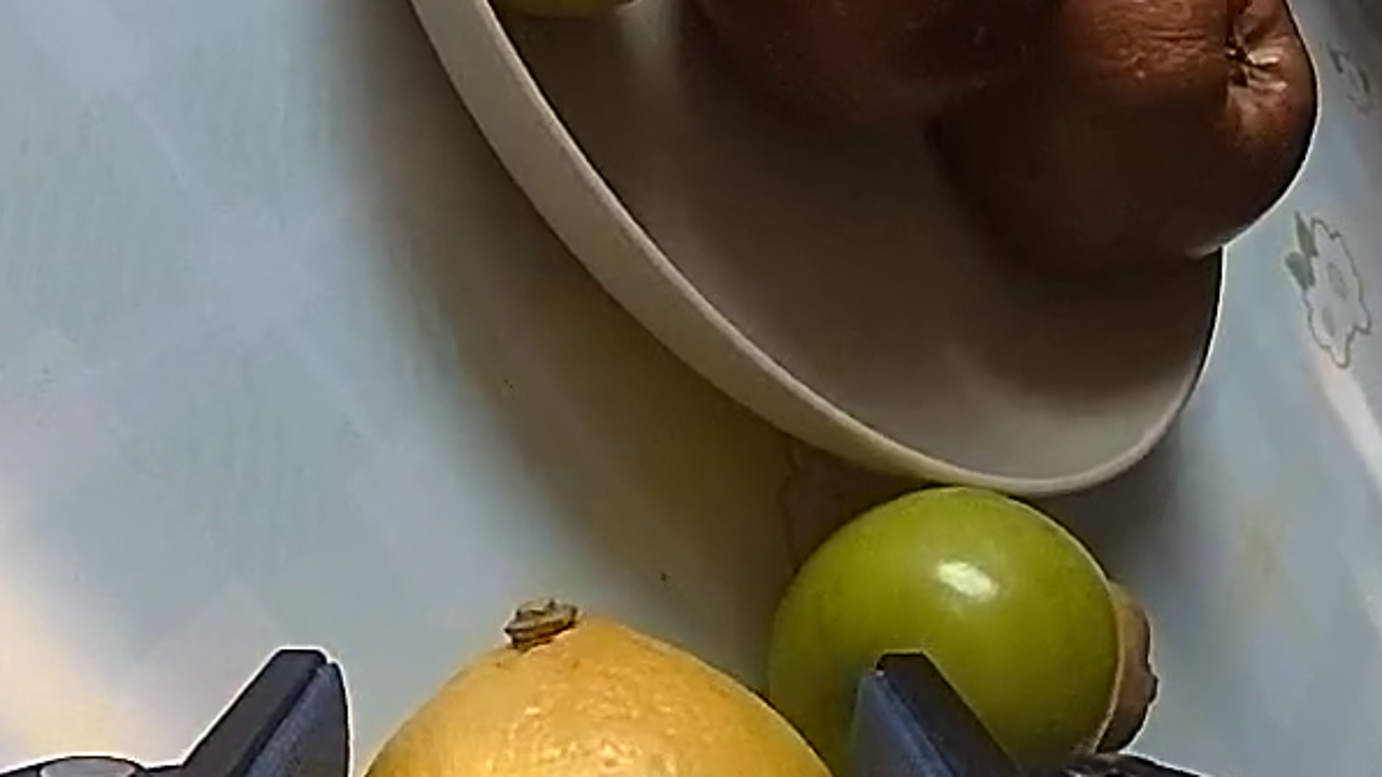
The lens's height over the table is 6.3 in.
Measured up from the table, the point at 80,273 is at 0.0 in.
